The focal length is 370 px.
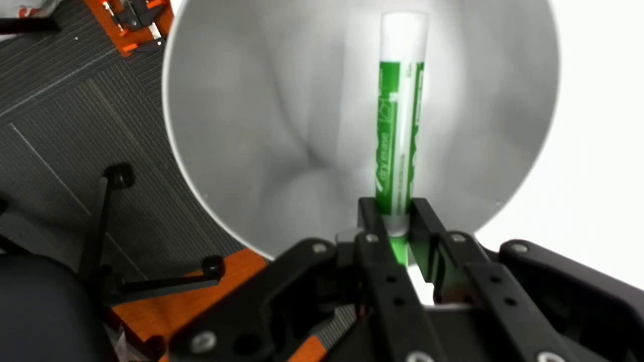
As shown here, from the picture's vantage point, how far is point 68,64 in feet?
2.961

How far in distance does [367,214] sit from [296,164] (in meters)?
0.086

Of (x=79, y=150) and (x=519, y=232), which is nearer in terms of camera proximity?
(x=519, y=232)

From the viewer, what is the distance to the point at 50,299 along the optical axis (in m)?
0.647

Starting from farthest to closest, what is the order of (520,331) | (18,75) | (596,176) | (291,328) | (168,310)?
(168,310) > (18,75) > (596,176) > (291,328) > (520,331)

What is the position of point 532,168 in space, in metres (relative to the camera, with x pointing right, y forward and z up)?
(0.097, 0.172, 0.006)

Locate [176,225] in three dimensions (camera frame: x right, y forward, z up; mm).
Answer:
(-437, 1089, -127)

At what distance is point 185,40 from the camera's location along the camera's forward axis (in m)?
0.150

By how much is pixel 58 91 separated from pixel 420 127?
3.372 ft

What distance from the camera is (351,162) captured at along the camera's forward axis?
233 millimetres

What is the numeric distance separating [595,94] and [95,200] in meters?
1.049

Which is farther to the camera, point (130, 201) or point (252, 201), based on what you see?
point (130, 201)

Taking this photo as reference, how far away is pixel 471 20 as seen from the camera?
0.602ft

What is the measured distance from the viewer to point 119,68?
910mm

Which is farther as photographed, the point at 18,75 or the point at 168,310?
the point at 168,310

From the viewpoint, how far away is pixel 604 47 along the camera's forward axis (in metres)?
0.220

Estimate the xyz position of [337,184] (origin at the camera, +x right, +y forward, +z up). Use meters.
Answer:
(0.008, 0.232, -0.001)

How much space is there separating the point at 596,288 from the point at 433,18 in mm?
153

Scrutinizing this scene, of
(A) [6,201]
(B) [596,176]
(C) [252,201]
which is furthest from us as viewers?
(A) [6,201]

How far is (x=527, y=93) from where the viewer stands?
17.3cm

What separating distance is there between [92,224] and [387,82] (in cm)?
103.2

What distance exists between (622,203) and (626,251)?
0.145 feet

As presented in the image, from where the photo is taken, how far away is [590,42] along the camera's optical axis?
0.218m
